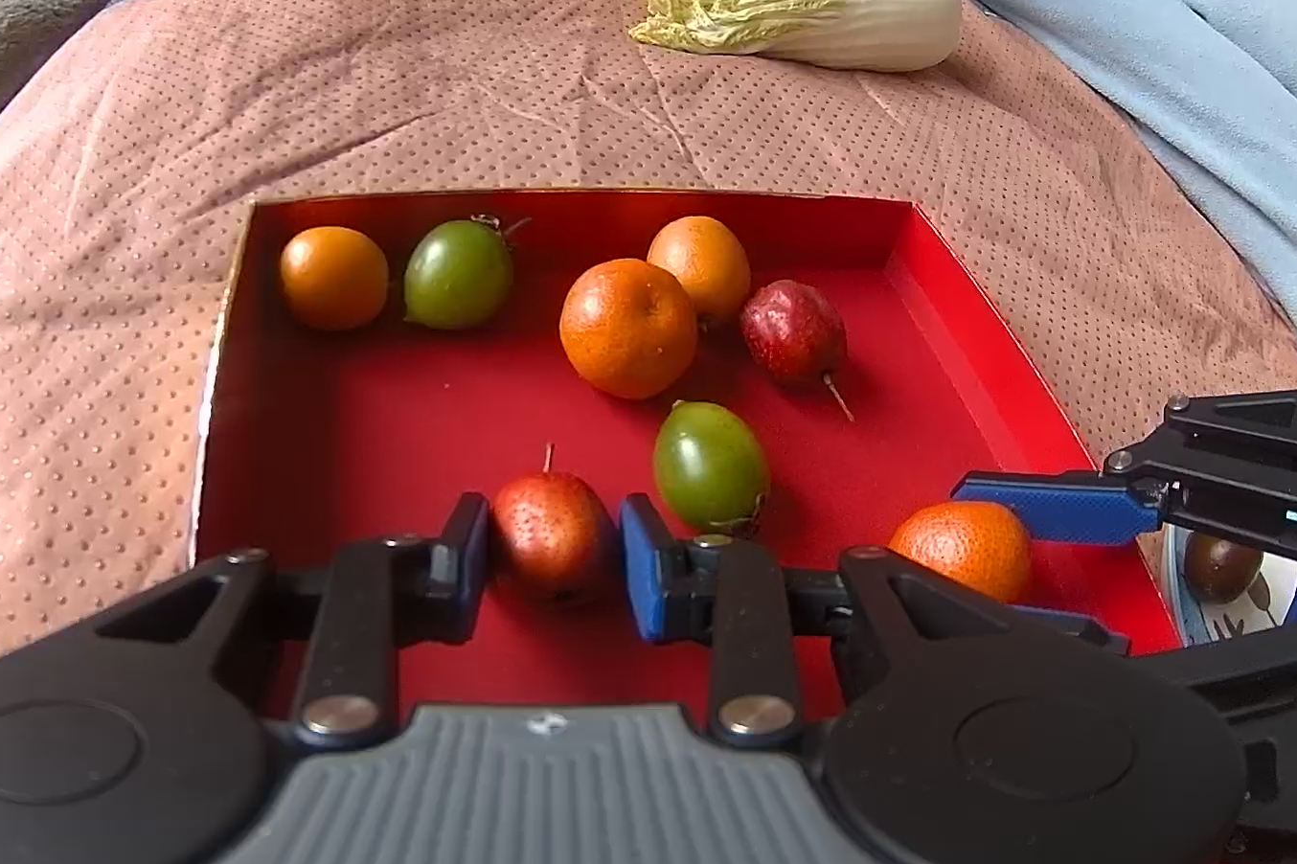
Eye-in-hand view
If air were blown at the orange fruit located at (335, 277) from the outside inward toward the photo's middle, which way would the orange fruit located at (335, 277) be pushed, right or left?
right
If the camera had to face the orange fruit located at (335, 277) squarely, which way would it rotate, left or right?
left
